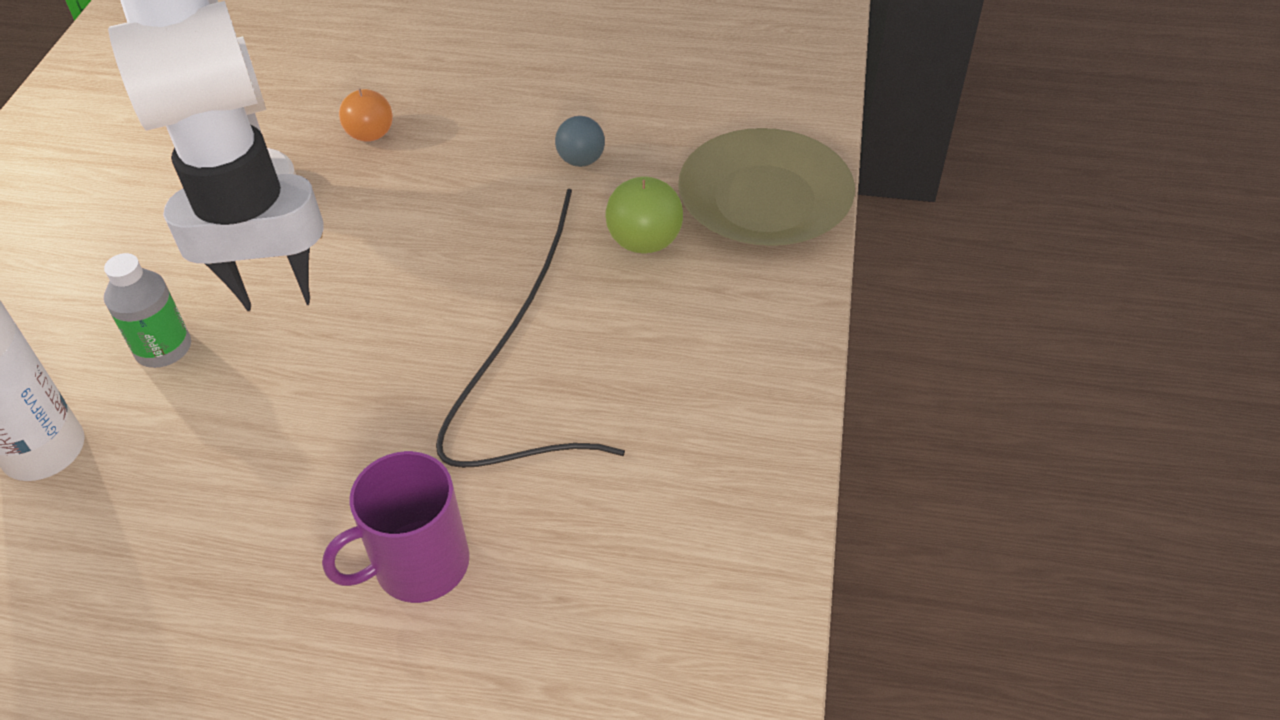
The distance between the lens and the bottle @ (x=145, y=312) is 108cm.
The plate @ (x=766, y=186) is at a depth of 128cm.
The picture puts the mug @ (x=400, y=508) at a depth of 99cm.
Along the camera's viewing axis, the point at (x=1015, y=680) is 157cm out.
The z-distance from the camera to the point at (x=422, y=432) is 108cm.
